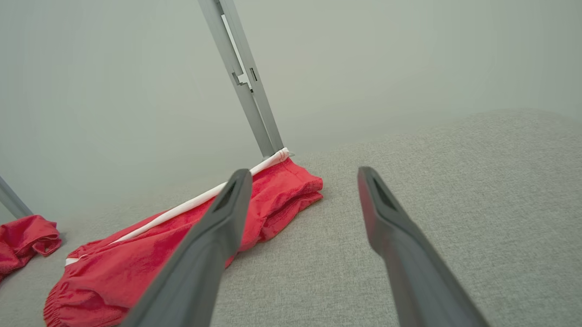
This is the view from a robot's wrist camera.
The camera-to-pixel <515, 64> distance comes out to 25.1 inches.
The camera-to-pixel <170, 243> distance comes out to 11.3 inches.
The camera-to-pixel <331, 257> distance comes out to 10.3 inches.
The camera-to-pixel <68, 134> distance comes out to 33.1 inches.
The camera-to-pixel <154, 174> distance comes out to 35.1 inches.
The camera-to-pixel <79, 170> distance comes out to 35.6 inches.
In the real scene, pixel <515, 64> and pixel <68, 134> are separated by 51.0 inches, point to point.
